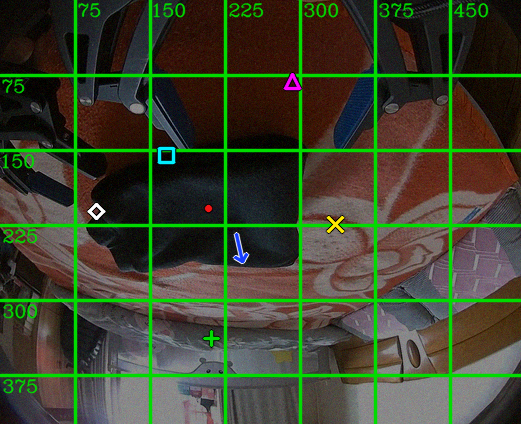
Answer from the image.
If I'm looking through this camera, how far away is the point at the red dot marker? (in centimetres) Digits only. 17.6
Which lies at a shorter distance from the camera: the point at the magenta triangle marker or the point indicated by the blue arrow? point at the magenta triangle marker
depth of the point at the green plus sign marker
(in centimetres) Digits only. 81.3
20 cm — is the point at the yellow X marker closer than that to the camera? nope
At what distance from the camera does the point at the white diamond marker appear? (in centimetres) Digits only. 23.7
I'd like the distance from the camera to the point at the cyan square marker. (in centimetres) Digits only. 18.2
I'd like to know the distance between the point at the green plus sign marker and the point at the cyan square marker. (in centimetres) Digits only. 96.8
